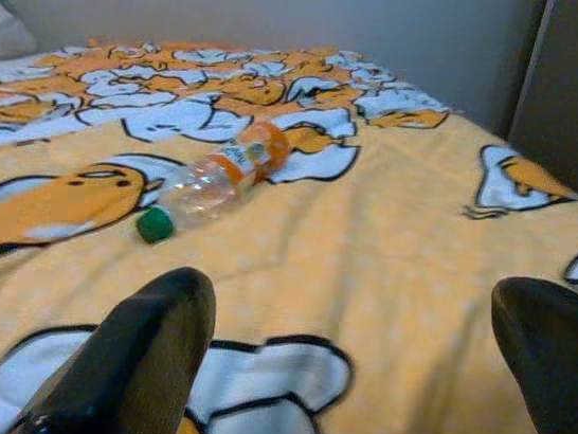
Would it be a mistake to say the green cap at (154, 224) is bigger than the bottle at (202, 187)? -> Yes.
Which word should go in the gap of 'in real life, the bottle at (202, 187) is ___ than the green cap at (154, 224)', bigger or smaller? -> Bigger.
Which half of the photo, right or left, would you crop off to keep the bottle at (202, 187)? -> Right.
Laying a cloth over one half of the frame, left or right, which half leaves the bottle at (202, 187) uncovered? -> Right.
